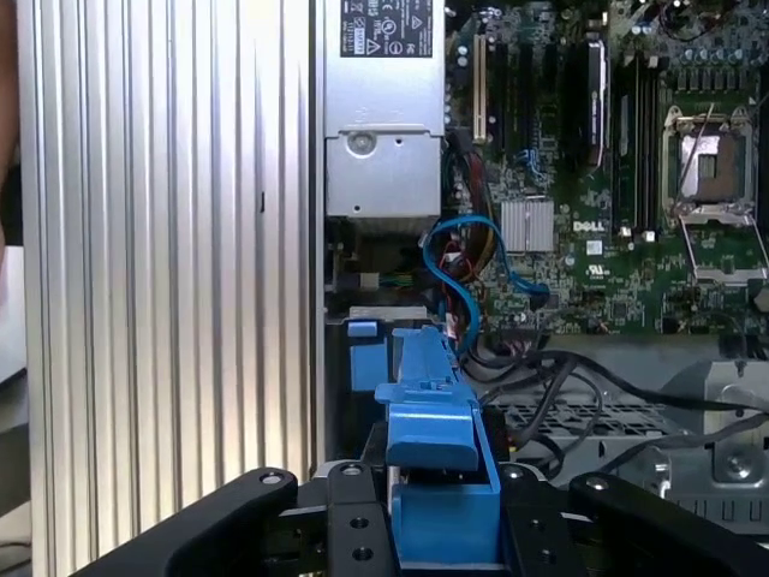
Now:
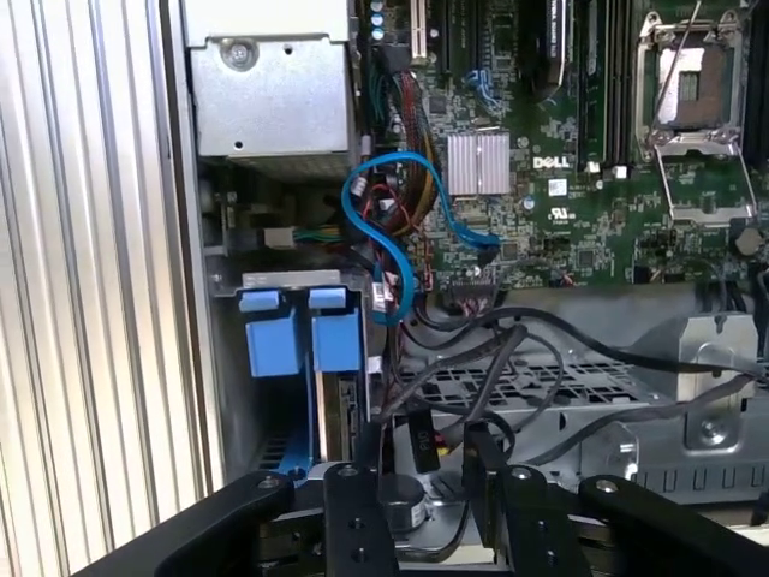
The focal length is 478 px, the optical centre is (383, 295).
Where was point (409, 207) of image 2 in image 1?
[472, 259]
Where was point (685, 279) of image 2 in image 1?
[709, 331]
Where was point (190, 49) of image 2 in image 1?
[327, 139]
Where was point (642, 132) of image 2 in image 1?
[667, 203]
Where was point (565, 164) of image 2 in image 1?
[600, 227]
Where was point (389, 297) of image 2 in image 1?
[452, 335]
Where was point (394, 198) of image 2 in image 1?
[461, 252]
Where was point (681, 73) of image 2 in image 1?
[700, 156]
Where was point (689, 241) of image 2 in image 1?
[712, 297]
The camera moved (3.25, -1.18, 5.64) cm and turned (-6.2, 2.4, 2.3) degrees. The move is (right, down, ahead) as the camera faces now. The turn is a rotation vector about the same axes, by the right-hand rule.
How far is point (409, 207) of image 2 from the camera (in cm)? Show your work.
Match in image 1: (472, 259)
Lens distortion: small
Without the rotation = (472, 259) rotated by (6.2, -2.4, -2.3) degrees = (450, 204)
Disparity in x = 450 - 409 = 41 px
Pixels from centre = 450 - 383 = 67 px
Depth = (focal length × move right - pixels from centre × move ahead) / disparity = (478 × 3.25 - 67 × 5.64) / 41 = (1553.5 - 377.88) / 41 = 1175.62 / 41 = 28.7 cm
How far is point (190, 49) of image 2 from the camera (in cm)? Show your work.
Match in image 1: (327, 139)
Lens distortion: small
Without the rotation = (327, 139) rotated by (6.2, -2.4, -2.3) degrees = (296, 81)
Disparity in x = 296 - 190 = 106 px
Pixels from centre = 296 - 383 = -87 px
Depth = (focal length × move right - pixels from centre × move ahead) / disparity = (478 × 3.25 - (-87) × 5.64) / 106 = (1553.5 - (-490.68)) / 106 = 2044.18 / 106 = 19.3 cm
